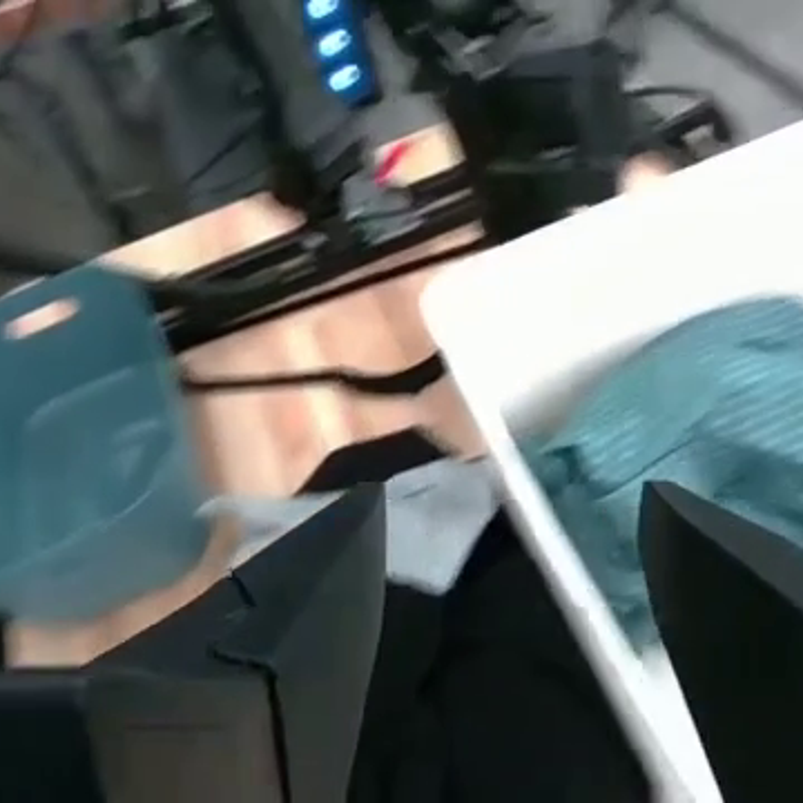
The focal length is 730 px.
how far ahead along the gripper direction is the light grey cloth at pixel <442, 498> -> 33.8 cm.
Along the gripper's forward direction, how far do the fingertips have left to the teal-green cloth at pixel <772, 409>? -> About 29.9 cm.
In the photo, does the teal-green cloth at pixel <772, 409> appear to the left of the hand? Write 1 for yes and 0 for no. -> 0
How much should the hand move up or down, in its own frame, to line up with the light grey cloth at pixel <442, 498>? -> The gripper's vertical error to the light grey cloth at pixel <442, 498>, expressed in its own frame, is 17.9 cm down.
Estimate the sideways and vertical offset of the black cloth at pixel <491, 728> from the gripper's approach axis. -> In the end effector's frame, pointing the fingers straight at the black cloth at pixel <491, 728> calls for a shift of 0.5 cm to the right and 25.4 cm down.
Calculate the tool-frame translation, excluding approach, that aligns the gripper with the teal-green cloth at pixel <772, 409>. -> It's 17.1 cm to the right and 9.9 cm down in the gripper's frame.
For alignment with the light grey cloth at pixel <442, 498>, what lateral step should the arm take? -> 2.4 cm to the left, roughly.
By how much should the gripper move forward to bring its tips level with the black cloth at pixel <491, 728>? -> Looks like 21.3 cm.
